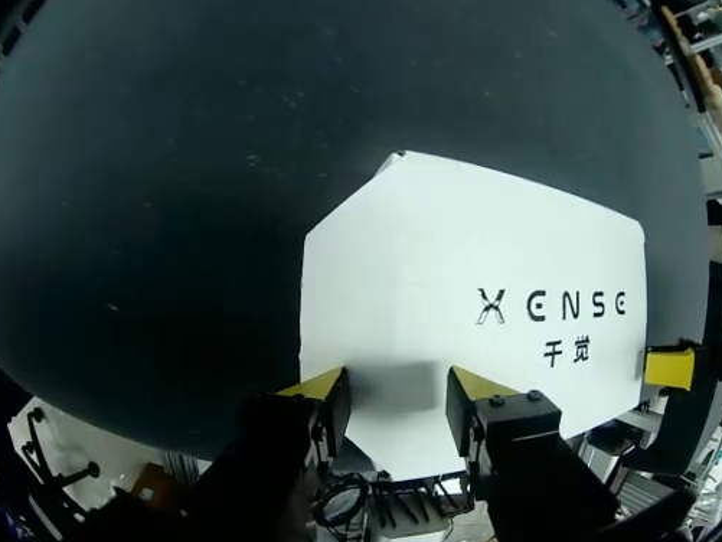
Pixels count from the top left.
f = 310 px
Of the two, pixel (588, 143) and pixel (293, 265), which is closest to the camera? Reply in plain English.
Pixel (293, 265) is in front.
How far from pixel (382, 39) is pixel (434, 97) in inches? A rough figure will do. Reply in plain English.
Estimated: 2 inches.
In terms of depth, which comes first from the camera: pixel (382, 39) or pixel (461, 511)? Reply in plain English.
I'd say pixel (382, 39).
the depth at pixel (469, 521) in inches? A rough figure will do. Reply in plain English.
Somewhere near 40 inches.
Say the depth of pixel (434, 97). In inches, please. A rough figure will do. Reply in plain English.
It's roughly 7 inches from the lens.
